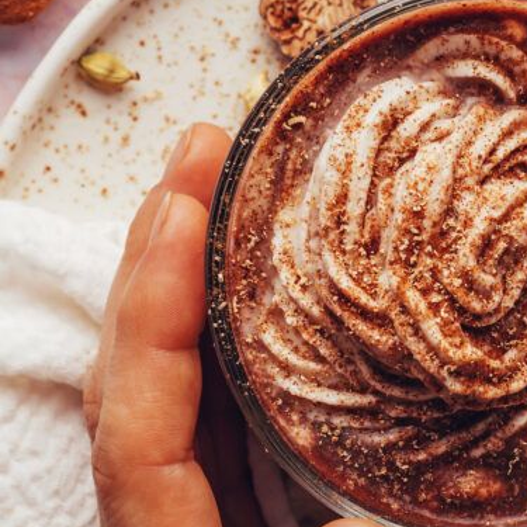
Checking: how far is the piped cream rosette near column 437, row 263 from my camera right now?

About 297 millimetres.

